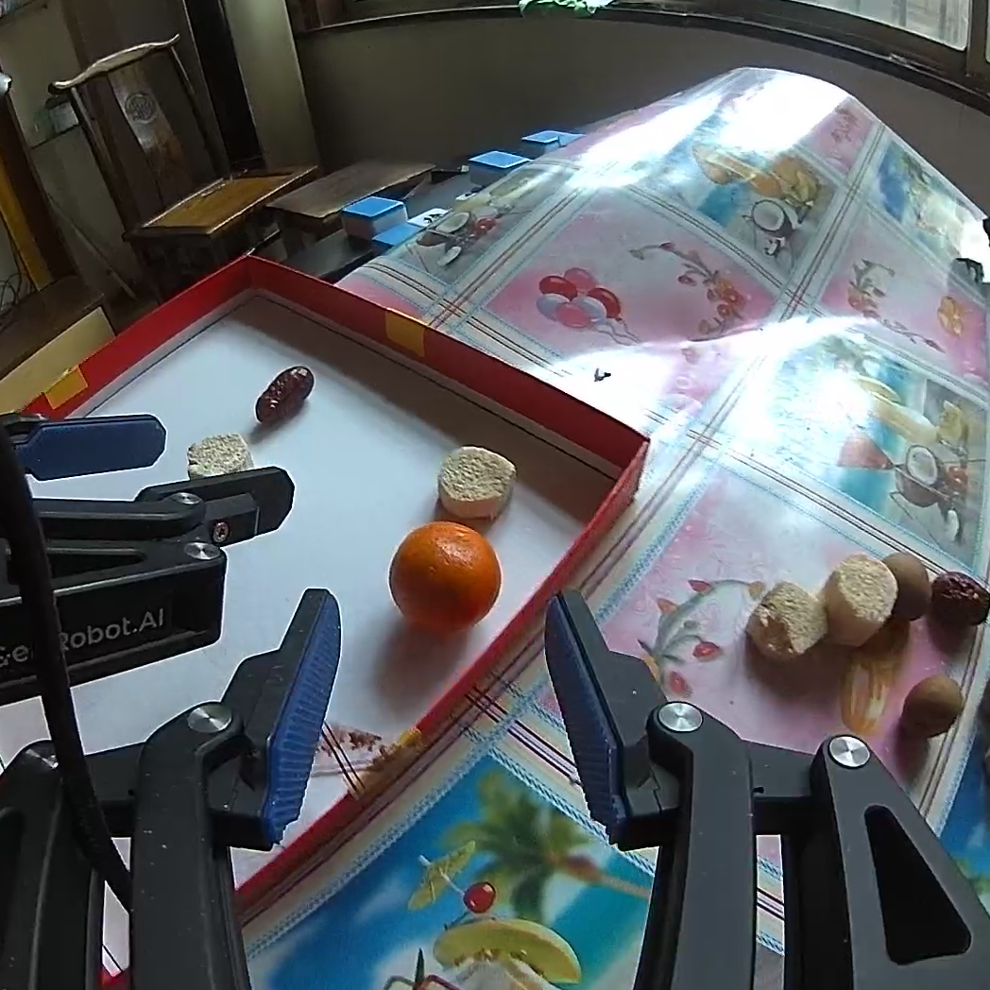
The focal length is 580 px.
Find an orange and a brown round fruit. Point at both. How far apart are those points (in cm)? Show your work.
Orange: at (447, 575), depth ≈ 16.6 cm
Brown round fruit: at (913, 588), depth ≈ 14.8 cm
Offset across the image ≈ 16.3 cm
Depth offset = 16.6 - 14.8 = 1.8 cm
Total distance = √(offset across the image² + depth offset²) = √(16.3² + 1.8²) = 16.4 cm
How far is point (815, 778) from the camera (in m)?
0.062
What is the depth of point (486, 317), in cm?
30.2
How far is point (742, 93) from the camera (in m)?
0.376
